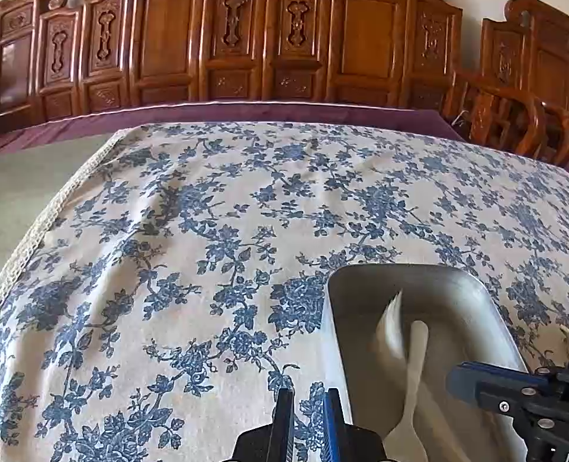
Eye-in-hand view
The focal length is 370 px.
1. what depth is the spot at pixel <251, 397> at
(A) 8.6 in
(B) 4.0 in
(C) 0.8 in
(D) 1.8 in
A
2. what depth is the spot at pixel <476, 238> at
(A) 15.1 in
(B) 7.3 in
A
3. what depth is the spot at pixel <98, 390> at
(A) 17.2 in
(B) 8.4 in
B
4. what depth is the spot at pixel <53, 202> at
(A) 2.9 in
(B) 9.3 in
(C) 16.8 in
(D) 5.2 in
C
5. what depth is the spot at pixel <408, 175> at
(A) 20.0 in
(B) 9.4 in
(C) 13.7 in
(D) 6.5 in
A
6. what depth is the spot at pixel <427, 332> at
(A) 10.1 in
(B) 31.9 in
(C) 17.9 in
A
